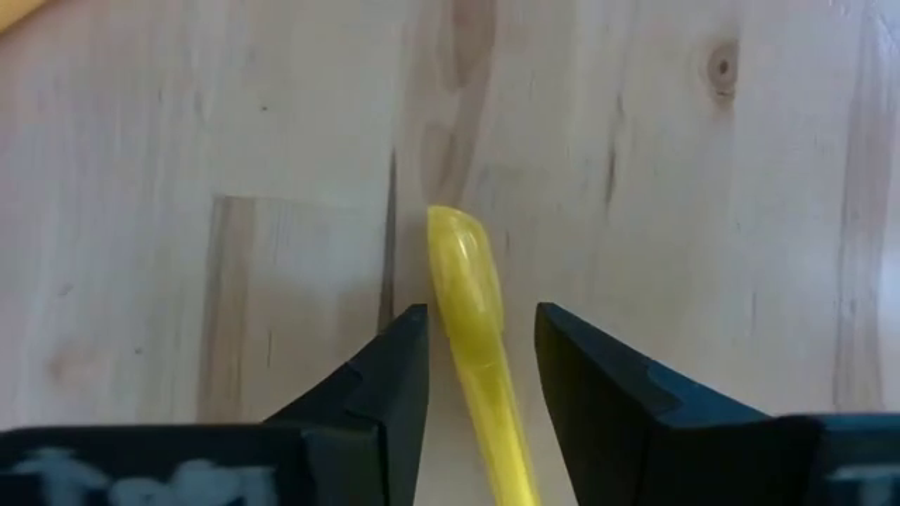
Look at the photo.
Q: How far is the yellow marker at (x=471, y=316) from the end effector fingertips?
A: Around 0.5 centimetres to the yellow marker at (x=471, y=316).
